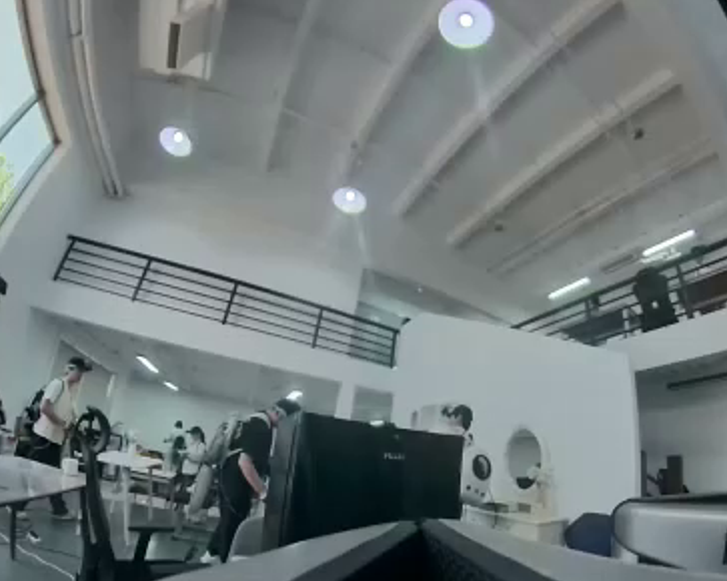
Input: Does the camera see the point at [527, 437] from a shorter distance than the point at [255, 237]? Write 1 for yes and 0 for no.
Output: 1
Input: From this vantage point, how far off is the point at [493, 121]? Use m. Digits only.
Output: 4.87
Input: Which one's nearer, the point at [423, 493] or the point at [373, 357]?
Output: point at [423, 493]
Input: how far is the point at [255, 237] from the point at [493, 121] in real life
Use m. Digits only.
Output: 4.72
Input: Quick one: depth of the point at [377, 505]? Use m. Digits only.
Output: 0.53
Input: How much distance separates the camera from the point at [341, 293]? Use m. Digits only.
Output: 6.11
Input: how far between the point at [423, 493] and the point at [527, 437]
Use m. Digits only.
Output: 2.54
